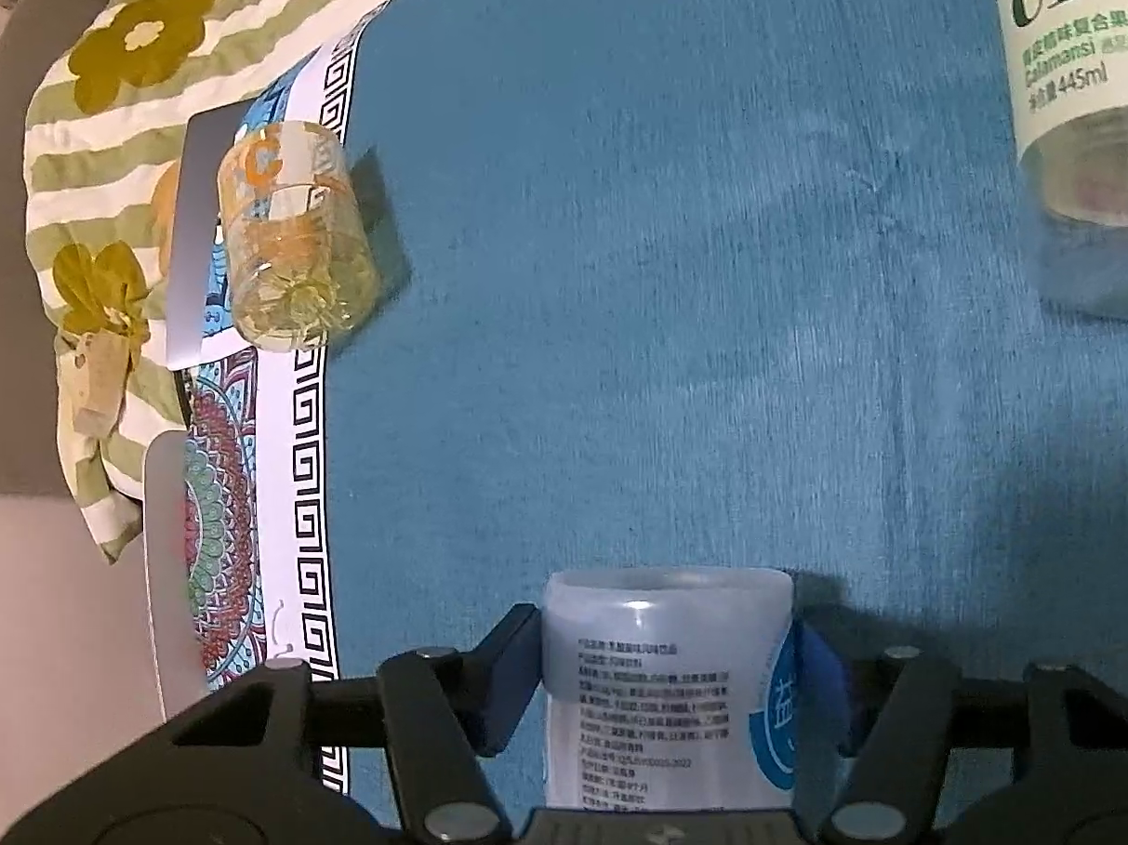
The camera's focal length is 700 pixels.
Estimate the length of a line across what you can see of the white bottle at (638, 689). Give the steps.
Real size ~ 4.6 cm
Endpoints: (546, 691), (792, 686)
Size in pixels = sqrt((792 - 546)**2 + (691 - 686)**2) = 246 px
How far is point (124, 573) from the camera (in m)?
0.957
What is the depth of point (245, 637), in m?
0.297
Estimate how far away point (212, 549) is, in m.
0.306
